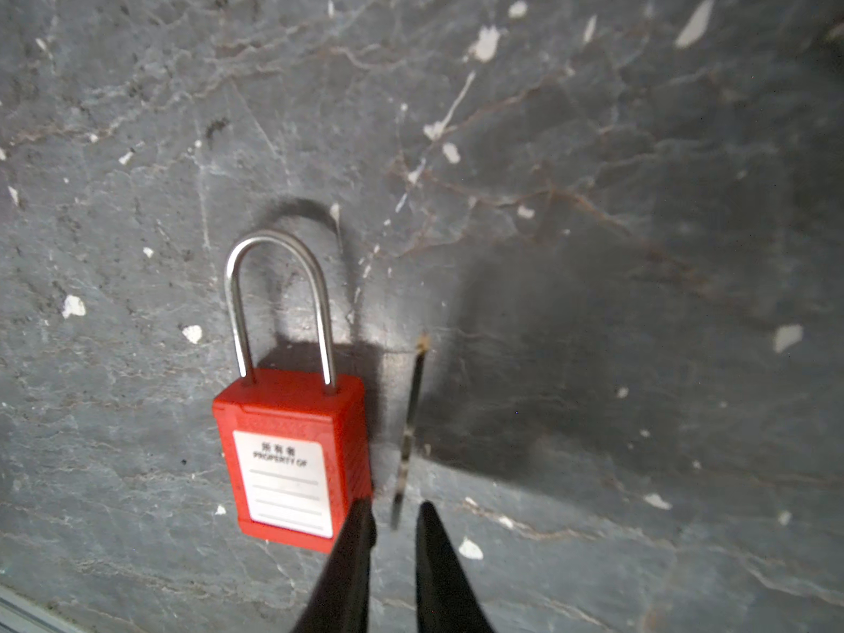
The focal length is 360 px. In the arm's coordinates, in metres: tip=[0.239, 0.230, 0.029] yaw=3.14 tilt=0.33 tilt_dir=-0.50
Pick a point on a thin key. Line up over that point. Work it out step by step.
Thin key: at (409, 435)
Spot straight below the gripper: (407, 464)
Error right in the picture ≈ 0.000 m
Error up in the picture ≈ 0.010 m
Picture right, in the arm's axes = (cos(yaw), sin(yaw)) = (cos(3.14), sin(3.14)) = (-1.000, 0.002)
Picture up, in the arm's axes = (-sin(yaw), cos(yaw)) = (-0.002, -1.000)
Move = error right × picture right + error up × picture up = 0.000 × (-1.000, 0.002) + 0.010 × (-0.002, -1.000) = (0.000, -0.010) m
Target = tip + move = (0.239, 0.230) + (0.000, -0.010) = (0.239, 0.220) m
Length of the move = √(0.000² + (-0.010)²) = 0.010 m
Lined up before moving (within 0.02 m)? 0.010 < 0.02, so yes
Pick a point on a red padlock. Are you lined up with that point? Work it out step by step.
Red padlock: at (293, 452)
Spot straight below the gripper: (407, 464)
Error right in the picture ≈ -0.026 m
Error up in the picture ≈ 0.014 m
Picture right, in the arm's axes = (cos(yaw), sin(yaw)) = (cos(3.14), sin(3.14)) = (-1.000, 0.002)
Picture up, in the arm's axes = (-sin(yaw), cos(yaw)) = (-0.002, -1.000)
Move = error right × picture right + error up × picture up = -0.026 × (-1.000, 0.002) + 0.014 × (-0.002, -1.000) = (0.026, -0.014) m
Target = tip + move = (0.239, 0.230) + (0.026, -0.014) = (0.265, 0.216) m
Length of the move = √(0.026² + (-0.014)²) = 0.030 m
Lined up (within 0.02 m)? 0.030 ≥ 0.02, so no
